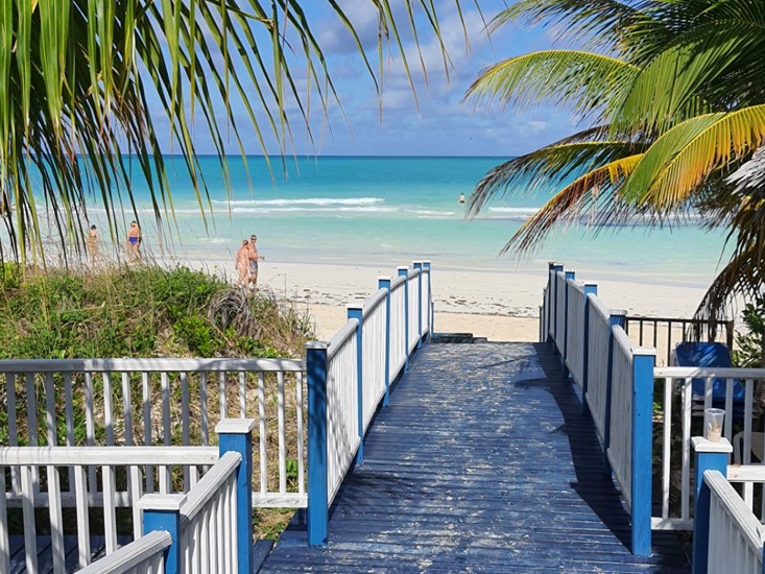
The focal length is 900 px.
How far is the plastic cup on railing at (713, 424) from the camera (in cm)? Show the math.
Endpoints: (715, 407), (711, 441)
Actual size ≈ 15.0 cm
Apparent size = sqrt((715 - 711)^2 + (441 - 407)^2) = 34 px
Depth = focal length * actual size / apparent size = 900 * 15.0 / 34 = 397.1 cm
